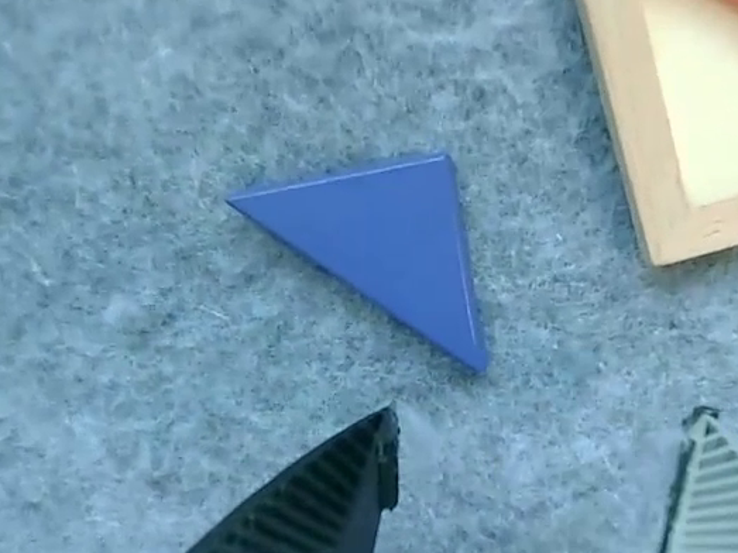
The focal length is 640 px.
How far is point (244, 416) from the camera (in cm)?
14.8
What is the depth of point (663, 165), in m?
0.119
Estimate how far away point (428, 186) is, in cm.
12.3
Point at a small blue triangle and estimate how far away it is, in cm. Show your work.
Pixel: (378, 223)
Endpoints: (355, 287), (444, 153)
Size in the image = sqrt((444 - 355)**2 + (287 - 153)**2) = 161 px
True size ~ 3.2 cm
Depth = focal length * true size / size in the image = 640 * 3.2 / 161 = 12.7 cm
